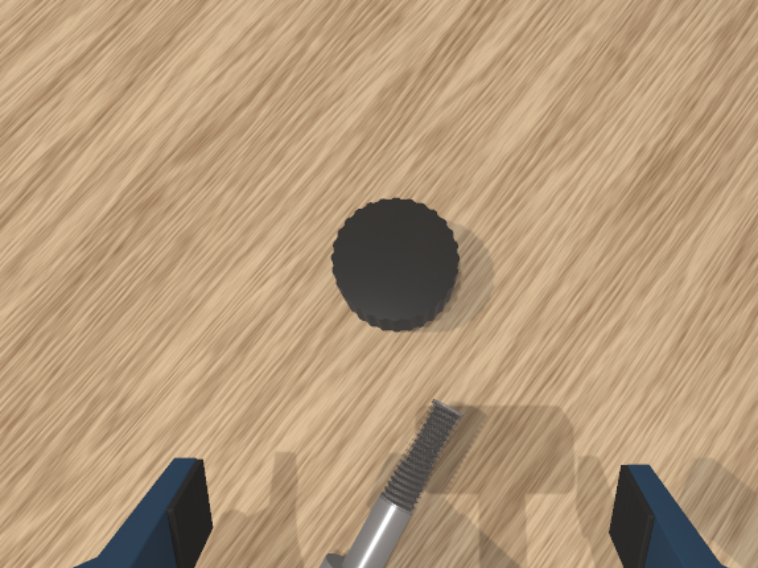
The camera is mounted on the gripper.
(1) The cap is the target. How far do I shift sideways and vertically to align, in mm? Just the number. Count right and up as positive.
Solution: (-6, +34)
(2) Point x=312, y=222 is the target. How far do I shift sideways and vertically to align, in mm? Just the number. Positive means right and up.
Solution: (-37, +41)
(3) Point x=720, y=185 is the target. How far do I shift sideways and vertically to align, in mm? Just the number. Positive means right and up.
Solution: (+114, +53)
